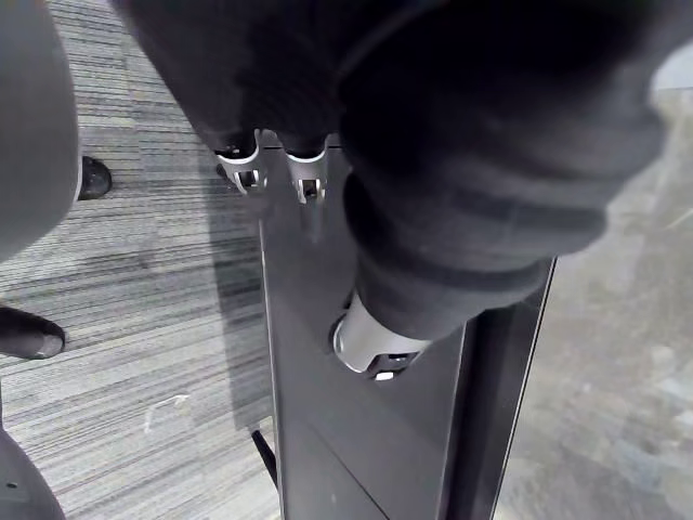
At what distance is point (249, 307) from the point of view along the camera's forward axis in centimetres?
71.5

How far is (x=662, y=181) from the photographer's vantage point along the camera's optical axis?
0.12 m

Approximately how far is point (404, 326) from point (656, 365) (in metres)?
0.13

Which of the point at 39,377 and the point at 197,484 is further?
the point at 197,484

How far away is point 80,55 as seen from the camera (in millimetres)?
442

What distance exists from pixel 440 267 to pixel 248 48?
0.179 feet

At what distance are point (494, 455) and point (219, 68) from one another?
241 millimetres

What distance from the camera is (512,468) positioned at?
196 millimetres

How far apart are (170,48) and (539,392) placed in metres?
0.21

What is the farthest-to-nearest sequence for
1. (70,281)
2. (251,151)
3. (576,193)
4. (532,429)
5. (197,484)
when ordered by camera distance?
(197,484) > (70,281) > (532,429) > (251,151) > (576,193)

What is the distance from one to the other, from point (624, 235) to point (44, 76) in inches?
9.28

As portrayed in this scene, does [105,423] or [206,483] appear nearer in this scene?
[105,423]

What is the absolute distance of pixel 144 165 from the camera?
525 mm

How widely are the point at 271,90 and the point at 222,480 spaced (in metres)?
0.98

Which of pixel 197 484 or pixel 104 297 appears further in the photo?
pixel 197 484

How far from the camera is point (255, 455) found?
85.0cm

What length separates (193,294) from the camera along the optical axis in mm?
633

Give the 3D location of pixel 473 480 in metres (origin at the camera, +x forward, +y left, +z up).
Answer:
(0.225, -0.083, -0.145)

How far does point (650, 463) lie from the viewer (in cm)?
14.1

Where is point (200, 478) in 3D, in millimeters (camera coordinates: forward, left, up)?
(769, 361, -488)

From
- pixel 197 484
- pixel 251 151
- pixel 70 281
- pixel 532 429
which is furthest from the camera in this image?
pixel 197 484

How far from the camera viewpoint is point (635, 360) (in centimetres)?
13.8

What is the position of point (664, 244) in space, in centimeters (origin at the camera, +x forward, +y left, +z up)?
(12.3, -11.9, 1.1)
